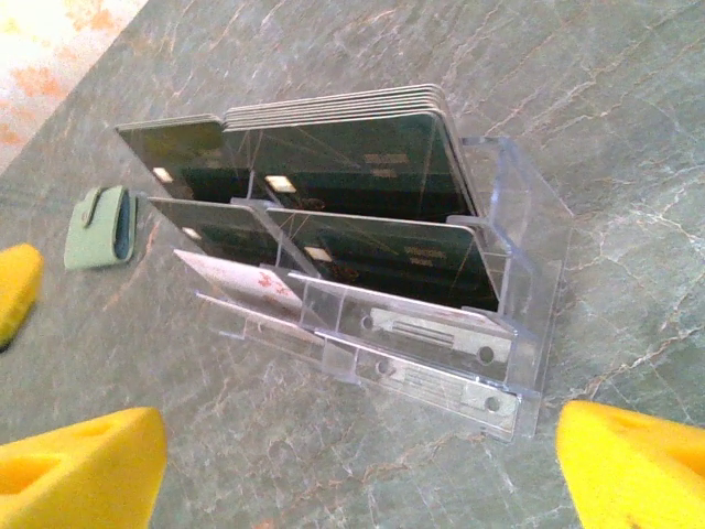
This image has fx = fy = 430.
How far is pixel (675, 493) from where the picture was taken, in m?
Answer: 0.061 m
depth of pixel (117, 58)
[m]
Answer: 0.493 m
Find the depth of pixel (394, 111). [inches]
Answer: 4.4 in
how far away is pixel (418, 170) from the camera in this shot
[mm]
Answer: 123 mm
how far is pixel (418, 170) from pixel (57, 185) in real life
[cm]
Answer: 59.2 cm
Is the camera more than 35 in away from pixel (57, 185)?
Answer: no
